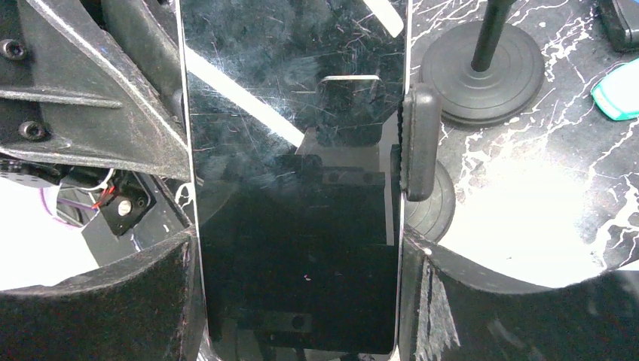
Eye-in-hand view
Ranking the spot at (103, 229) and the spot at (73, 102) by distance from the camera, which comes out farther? The spot at (103, 229)
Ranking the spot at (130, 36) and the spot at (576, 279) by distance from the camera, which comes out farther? The spot at (576, 279)
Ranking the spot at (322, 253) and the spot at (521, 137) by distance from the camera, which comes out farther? The spot at (521, 137)
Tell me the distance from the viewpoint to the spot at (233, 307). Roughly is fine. About 11 cm
